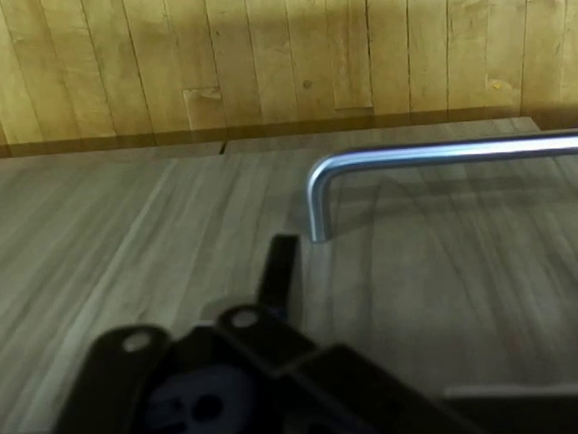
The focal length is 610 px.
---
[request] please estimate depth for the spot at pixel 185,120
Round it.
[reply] 97 centimeters
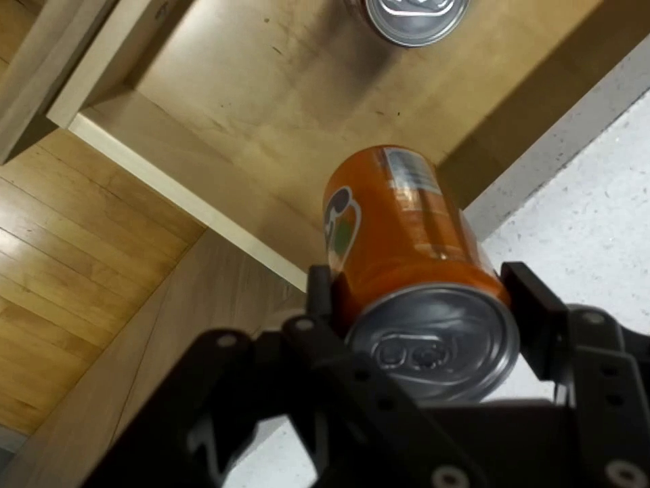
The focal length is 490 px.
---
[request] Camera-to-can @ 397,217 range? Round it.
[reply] 16 centimeters
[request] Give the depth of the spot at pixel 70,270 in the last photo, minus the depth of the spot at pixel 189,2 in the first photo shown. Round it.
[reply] 33 centimeters
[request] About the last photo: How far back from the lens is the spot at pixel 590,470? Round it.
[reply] 7 centimeters
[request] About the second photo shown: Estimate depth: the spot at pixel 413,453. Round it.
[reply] 7 centimeters
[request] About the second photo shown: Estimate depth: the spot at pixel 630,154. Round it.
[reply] 24 centimeters
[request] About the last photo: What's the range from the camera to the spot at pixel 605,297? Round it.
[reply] 28 centimeters
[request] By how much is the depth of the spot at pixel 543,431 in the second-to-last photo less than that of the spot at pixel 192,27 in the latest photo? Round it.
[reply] 25 centimeters
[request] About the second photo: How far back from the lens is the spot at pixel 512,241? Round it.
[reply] 25 centimeters
